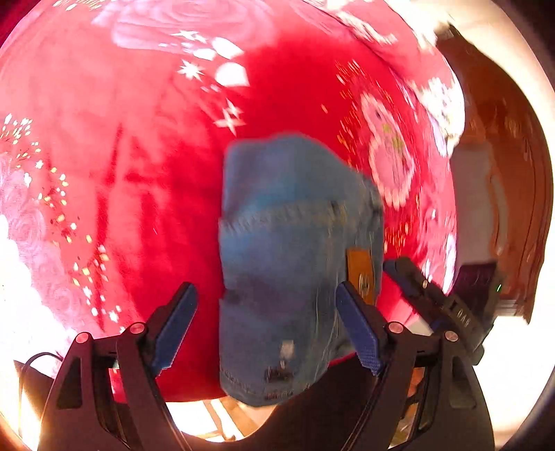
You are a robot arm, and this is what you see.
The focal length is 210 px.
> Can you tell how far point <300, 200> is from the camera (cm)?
About 13.3 cm from the camera.
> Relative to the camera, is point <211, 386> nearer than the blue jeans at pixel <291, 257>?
Nope.
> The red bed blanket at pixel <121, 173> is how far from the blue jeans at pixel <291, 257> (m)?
Straight line: 0.139 m.
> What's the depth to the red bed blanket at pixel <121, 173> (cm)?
The depth is 13.2 cm.
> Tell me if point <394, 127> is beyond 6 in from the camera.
Yep.
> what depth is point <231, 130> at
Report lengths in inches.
7.1 in.
